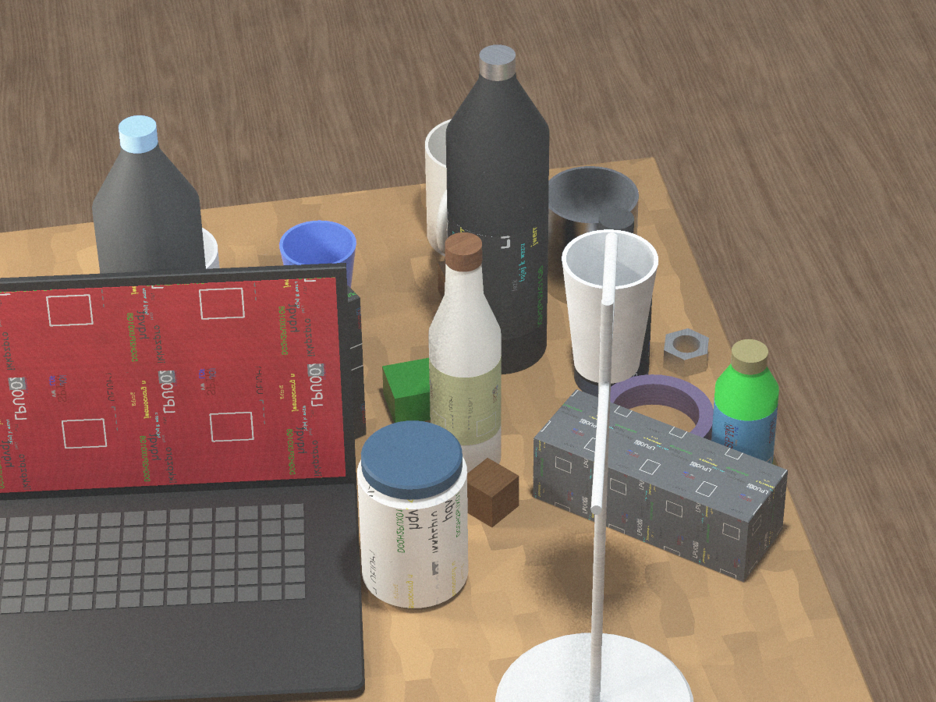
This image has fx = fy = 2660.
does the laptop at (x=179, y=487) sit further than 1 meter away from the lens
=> yes
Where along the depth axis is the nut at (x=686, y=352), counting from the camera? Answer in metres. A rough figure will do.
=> approx. 2.4 meters
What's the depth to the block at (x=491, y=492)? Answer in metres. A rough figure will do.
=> approx. 2.2 meters
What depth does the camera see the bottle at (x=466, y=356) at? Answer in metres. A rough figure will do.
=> approx. 2.2 meters
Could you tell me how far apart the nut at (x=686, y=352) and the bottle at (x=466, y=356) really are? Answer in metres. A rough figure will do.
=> approx. 0.3 meters
